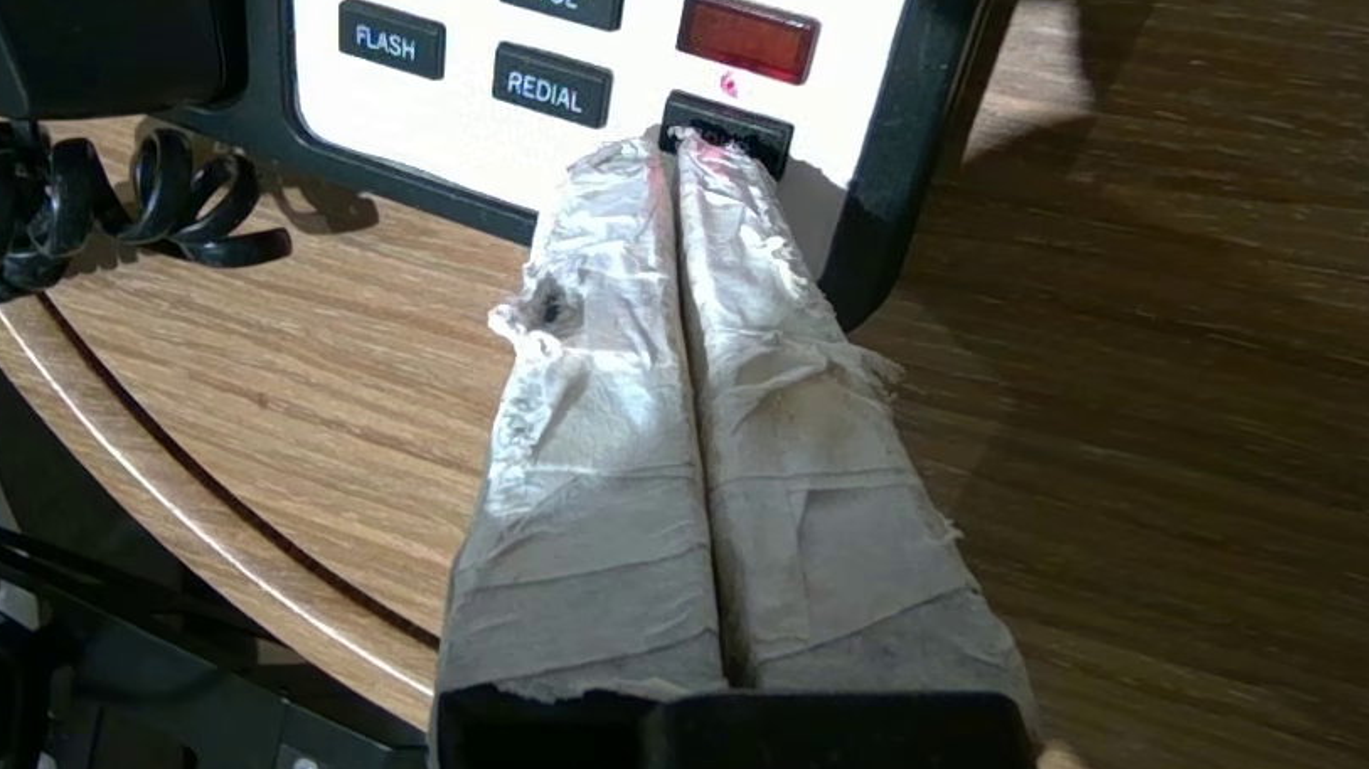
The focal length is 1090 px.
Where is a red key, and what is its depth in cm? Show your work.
Position in the image: (745, 36)
Opposite edges: (683, 18), (812, 55)
Apparent size = sqrt((812 - 683)^2 + (55 - 18)^2) = 134 px
True size: about 1.4 cm
Depth = focal length * true size / apparent size = 1090 * 1.4 / 134 = 11.4 cm
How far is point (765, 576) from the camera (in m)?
0.079
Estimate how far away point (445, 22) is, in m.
0.123
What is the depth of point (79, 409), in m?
0.224
